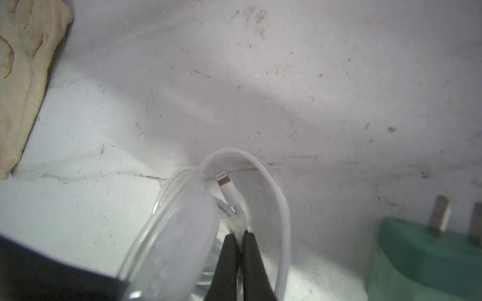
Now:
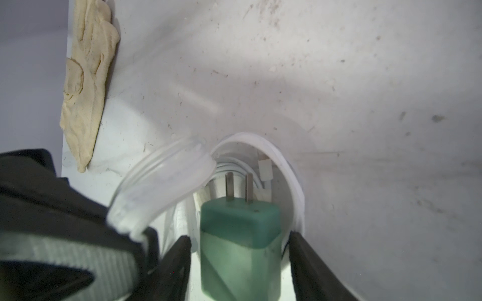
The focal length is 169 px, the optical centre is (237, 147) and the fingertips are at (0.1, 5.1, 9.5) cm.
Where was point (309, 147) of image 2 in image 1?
[290, 151]
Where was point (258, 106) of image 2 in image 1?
[242, 110]
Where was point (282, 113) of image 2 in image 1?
[266, 118]
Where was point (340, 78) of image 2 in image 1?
[318, 90]
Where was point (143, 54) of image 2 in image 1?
[106, 42]
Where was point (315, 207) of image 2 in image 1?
[295, 208]
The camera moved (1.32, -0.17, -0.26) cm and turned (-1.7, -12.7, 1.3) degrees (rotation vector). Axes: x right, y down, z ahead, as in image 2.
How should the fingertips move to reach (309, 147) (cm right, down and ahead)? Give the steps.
Same point in image 1: (290, 151)
Lens distortion: small
Without the rotation = (290, 151) rotated by (1.7, 12.7, -1.3) degrees = (335, 144)
Parallax in x = 335 - 309 = 26 px
Pixels from centre = 335 - 237 = 98 px
Depth = (focal length * move right - pixels from centre * move ahead) / parallax = (169 * 1.32 - 98 * (-0.26)) / 26 = (223.08 - (-25.48)) / 26 = 248.56 / 26 = 9.6 cm
Right of the camera = (x - centre x) * depth / focal length = (309 - 237) * 9.6 / 169 = 4.1 cm
Down from the camera = (y - centre y) * depth / focal length = (147 - 147) * 9.6 / 169 = 0.0 cm
Offset = (right, down, depth) - fingertips = (4.1, 0.0, 9.6) - (0.1, 5.1, 9.5) = (4.0, -5.1, 0.1) cm
Between the fingers? no
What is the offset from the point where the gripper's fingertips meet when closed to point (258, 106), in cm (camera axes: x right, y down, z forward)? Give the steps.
Same point in image 1: (242, 110)
Lens distortion: small
Without the rotation = (242, 110) rotated by (1.7, 12.7, -1.3) degrees = (280, 103)
Parallax in x = 280 - 258 = 22 px
Pixels from centre = 280 - 237 = 43 px
Depth = (focal length * move right - pixels from centre * move ahead) / parallax = (169 * 1.32 - 43 * (-0.26)) / 22 = (223.08 - (-11.18)) / 22 = 234.26 / 22 = 10.6 cm
Right of the camera ~ 1.3 cm
Down from the camera ~ -2.3 cm
Offset = (right, down, depth) - fingertips = (1.3, -2.3, 10.6) - (0.1, 5.1, 9.5) = (1.2, -7.4, 1.1) cm
Between the fingers? no
